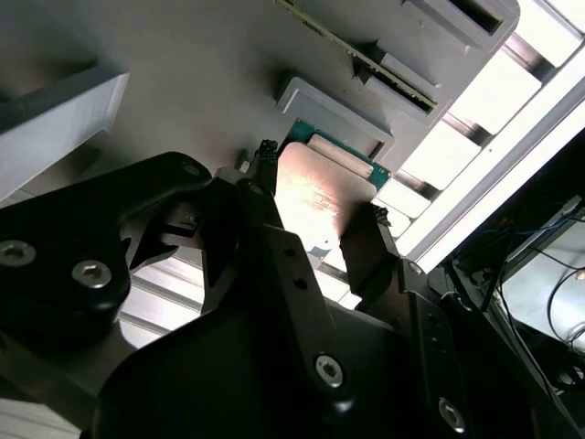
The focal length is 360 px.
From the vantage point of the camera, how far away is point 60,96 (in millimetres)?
132

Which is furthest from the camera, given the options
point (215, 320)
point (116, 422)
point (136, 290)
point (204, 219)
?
point (136, 290)

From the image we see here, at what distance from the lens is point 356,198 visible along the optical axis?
14.7 centimetres

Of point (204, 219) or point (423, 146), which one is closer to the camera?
point (204, 219)

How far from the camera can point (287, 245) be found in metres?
0.09

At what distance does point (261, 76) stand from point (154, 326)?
209 mm

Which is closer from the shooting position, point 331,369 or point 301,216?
point 331,369

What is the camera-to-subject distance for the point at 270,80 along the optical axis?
0.17 meters

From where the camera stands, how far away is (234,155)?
19.3cm

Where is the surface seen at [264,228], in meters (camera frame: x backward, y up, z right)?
(-0.091, -0.003, -0.007)

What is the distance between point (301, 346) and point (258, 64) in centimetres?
14.1

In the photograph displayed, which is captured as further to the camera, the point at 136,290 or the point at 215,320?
the point at 136,290

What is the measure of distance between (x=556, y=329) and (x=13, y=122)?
165.6 cm

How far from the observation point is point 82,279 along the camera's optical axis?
63 millimetres

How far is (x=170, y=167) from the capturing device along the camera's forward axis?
10.2cm

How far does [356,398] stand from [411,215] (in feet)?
0.57

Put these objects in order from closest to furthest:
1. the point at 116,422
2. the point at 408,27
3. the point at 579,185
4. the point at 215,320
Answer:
the point at 116,422, the point at 215,320, the point at 408,27, the point at 579,185

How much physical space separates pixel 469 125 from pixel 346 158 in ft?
0.30

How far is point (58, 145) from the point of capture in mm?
143

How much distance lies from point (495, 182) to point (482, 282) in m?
1.25

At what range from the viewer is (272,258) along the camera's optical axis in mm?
81

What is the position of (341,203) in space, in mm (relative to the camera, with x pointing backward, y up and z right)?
(-148, 6, 21)

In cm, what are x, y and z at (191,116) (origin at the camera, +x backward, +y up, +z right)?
(-18.2, 5.1, -5.0)
